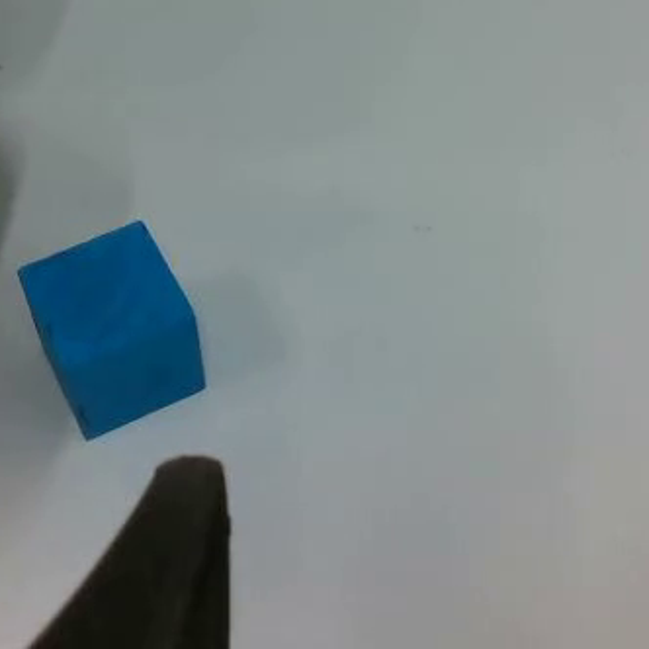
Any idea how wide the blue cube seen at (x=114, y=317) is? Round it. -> 0.05 m
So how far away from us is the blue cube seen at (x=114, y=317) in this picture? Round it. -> 0.41 m
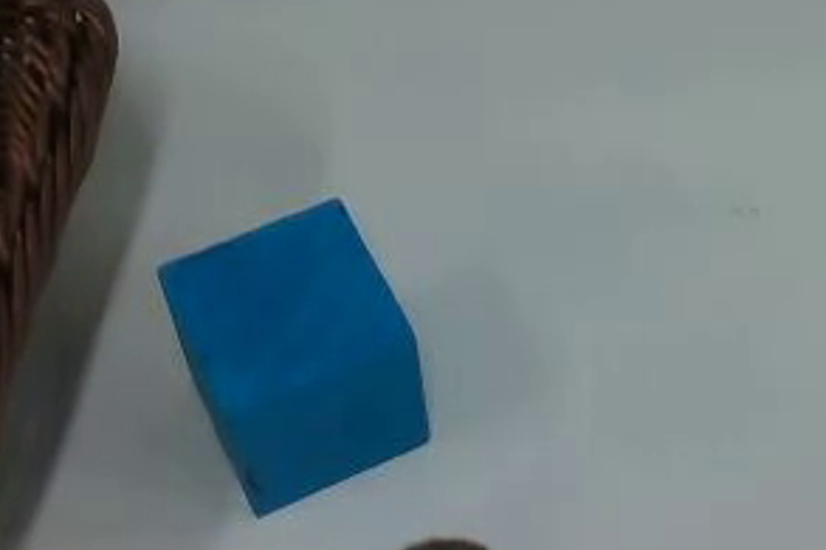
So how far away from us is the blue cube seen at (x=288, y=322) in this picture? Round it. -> 0.41 m
